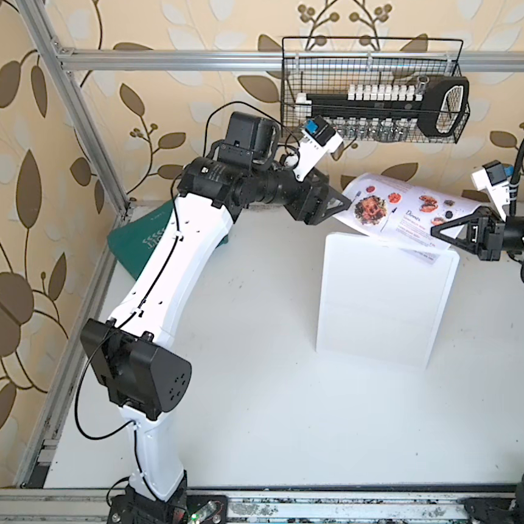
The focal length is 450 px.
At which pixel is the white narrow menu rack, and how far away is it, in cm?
(363, 284), 78.1 cm
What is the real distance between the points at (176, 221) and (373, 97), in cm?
48.4
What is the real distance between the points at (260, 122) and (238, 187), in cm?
10.6
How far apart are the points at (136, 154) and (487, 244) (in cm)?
87.6
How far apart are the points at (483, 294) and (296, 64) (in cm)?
66.1
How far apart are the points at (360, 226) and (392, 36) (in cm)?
42.4
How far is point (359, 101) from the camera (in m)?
0.84
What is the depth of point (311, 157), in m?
0.66
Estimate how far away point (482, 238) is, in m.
0.71
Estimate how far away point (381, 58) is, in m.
0.91
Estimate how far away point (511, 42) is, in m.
0.92
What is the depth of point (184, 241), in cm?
52.0
